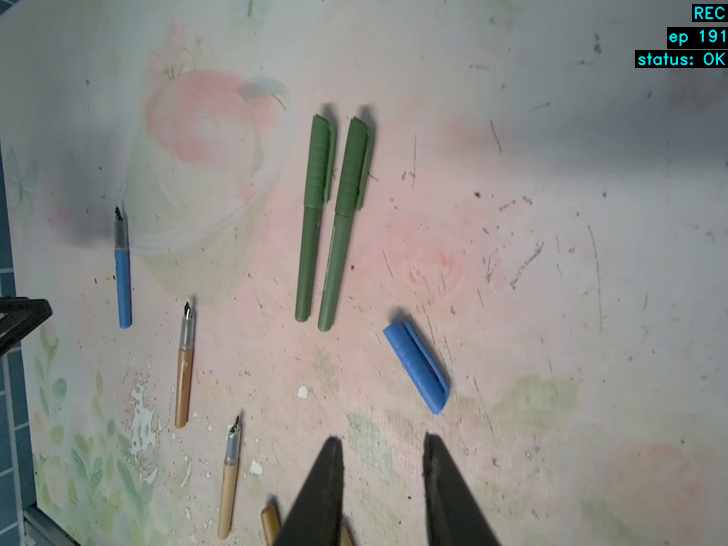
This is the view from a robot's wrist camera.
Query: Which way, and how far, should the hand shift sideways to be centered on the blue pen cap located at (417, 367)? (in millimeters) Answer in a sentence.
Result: The side-to-side move that centers the gripper on the blue pen cap located at (417, 367) is 26 millimetres right.
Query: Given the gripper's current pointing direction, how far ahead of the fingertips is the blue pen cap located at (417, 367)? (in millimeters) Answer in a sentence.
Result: Along where the gripper points, the separation between its tips and the blue pen cap located at (417, 367) is 96 millimetres.
